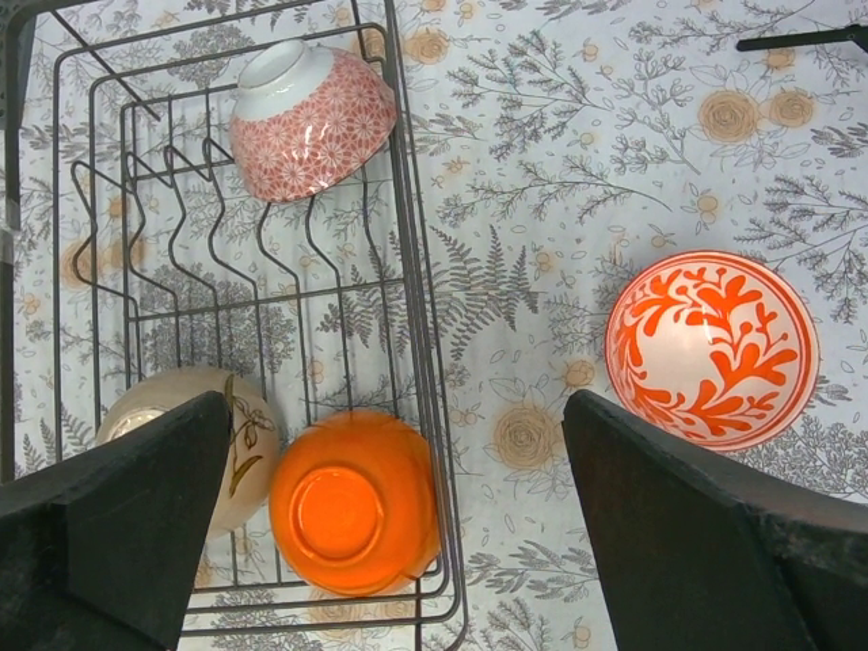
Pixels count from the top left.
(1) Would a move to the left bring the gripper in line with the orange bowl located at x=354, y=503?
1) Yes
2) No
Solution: 1
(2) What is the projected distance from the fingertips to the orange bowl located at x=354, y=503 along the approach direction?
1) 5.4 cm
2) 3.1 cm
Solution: 1
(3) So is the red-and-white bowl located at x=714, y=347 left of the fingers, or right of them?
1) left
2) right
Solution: 2
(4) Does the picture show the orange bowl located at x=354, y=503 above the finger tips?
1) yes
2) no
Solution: 2
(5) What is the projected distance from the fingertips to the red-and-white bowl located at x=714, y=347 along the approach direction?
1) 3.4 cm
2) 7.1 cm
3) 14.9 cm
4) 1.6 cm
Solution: 3
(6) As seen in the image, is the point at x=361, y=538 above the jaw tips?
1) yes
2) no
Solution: 2
